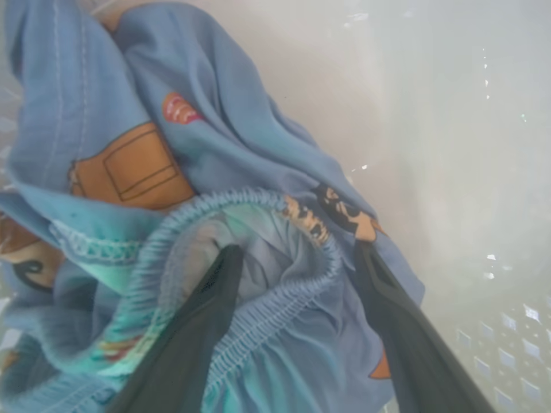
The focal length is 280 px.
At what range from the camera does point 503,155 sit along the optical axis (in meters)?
0.110

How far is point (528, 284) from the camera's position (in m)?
0.130

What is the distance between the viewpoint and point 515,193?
11.4 cm

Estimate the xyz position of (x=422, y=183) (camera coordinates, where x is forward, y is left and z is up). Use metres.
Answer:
(0.119, -0.066, 0.010)

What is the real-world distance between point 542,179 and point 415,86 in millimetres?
73

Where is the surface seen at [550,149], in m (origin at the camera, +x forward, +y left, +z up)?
(0.104, -0.117, 0.024)

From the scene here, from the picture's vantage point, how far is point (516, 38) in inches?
3.74

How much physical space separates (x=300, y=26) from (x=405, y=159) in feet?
0.228

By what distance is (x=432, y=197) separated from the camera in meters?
0.121

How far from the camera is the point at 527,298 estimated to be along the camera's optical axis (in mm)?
130

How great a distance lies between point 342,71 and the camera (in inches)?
4.32

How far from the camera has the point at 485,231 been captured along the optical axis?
0.406ft

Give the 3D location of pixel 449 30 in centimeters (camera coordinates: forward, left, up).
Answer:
(9.9, -6.8, 6.9)

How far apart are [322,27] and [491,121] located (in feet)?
0.266

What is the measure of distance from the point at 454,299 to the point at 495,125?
0.088 m

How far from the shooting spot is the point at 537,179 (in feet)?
0.361

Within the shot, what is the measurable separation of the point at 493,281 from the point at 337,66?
0.132m
